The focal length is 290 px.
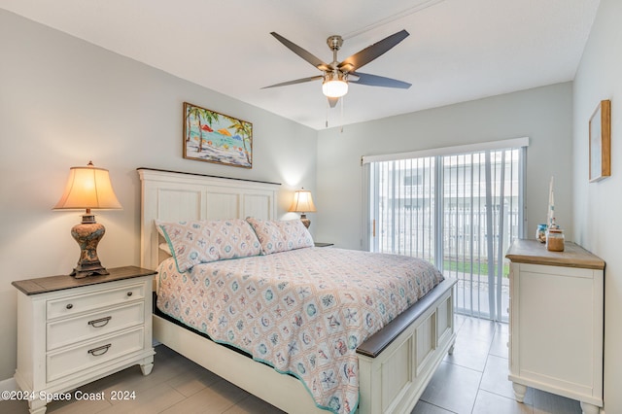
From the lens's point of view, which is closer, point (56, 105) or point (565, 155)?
point (56, 105)

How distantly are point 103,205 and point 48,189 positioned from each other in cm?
48

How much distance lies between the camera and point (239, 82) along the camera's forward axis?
3.07 meters

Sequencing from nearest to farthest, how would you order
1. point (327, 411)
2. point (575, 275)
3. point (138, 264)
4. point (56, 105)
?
1. point (327, 411)
2. point (575, 275)
3. point (56, 105)
4. point (138, 264)

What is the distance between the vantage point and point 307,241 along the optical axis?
11.3 feet

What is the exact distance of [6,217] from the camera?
2012 millimetres

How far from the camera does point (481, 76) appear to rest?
2904 millimetres

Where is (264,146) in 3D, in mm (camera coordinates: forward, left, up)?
(3945, 620, 816)

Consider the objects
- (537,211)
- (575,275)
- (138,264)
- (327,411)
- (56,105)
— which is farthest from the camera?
(537,211)

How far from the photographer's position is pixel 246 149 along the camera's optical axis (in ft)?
12.0

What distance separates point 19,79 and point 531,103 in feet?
15.0

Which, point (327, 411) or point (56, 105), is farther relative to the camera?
point (56, 105)

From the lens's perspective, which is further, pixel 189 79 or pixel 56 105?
pixel 189 79

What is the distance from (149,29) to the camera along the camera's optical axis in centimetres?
220

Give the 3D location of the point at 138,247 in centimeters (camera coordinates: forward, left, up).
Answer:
(266, 156, -37)

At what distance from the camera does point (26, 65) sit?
2.10 meters

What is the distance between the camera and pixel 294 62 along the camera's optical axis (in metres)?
2.62

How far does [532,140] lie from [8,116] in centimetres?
461

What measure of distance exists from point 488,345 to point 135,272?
3161mm

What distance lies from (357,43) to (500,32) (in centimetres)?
105

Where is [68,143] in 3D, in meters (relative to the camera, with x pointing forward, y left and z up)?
(2.28, 1.88, 0.49)

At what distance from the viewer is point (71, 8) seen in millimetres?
1983

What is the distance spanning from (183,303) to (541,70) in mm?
3791
